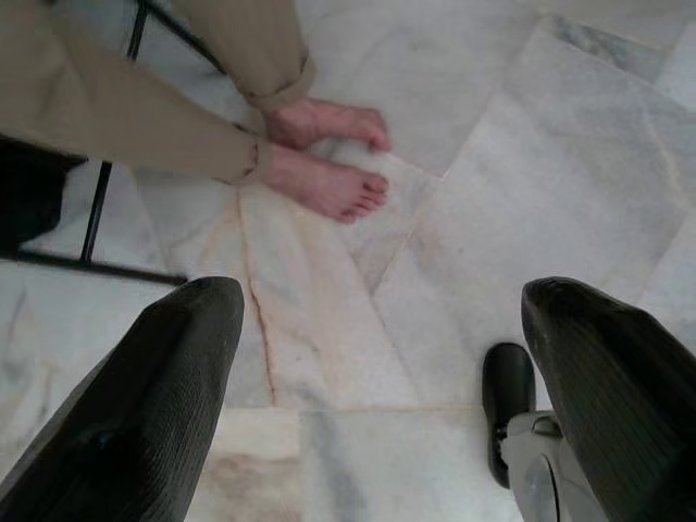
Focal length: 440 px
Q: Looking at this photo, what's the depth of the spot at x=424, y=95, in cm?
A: 74.2 cm or so.
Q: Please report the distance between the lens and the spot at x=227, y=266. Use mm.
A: Estimated at 779 mm.
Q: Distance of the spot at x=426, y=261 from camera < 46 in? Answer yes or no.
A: yes
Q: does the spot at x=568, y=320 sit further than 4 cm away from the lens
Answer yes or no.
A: yes
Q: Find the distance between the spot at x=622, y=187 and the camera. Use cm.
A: Close to 65.2 cm.
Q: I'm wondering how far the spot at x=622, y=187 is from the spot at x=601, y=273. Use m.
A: roughly 0.134 m
